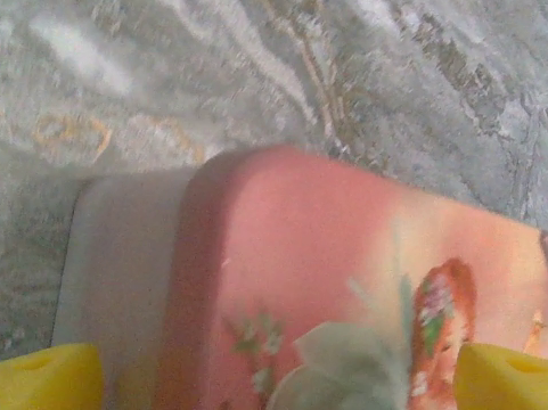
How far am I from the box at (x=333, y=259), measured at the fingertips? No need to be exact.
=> 3 centimetres
